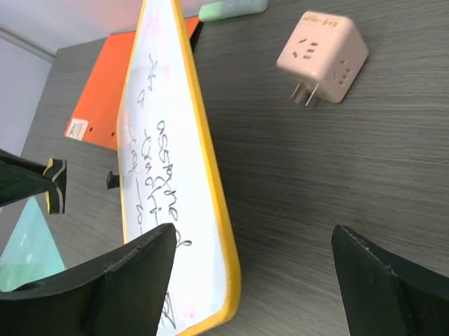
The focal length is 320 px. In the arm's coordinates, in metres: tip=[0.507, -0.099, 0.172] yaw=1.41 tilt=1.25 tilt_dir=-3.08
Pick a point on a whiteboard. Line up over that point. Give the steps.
Whiteboard: at (170, 184)
Where the gripper would land: (354, 259)
Gap right in the picture ≈ -0.104 m
Gap up in the picture ≈ 0.054 m
Picture right, in the arm's axes = (cos(yaw), sin(yaw)) = (cos(1.41), sin(1.41)) = (0.160, 0.987)
Picture up, in the arm's axes = (-sin(yaw), cos(yaw)) = (-0.987, 0.160)
Move = gap right × picture right + gap up × picture up = -0.104 × (0.160, 0.987) + 0.054 × (-0.987, 0.160) = (-0.070, -0.094) m
Goal = tip + move = (0.507, -0.099) + (-0.070, -0.094) = (0.437, -0.193) m
Distance to move = √((-0.070)² + (-0.094)²) = 0.117 m
Lined up already (within 0.02 m)? 0.117 ≥ 0.02, so no
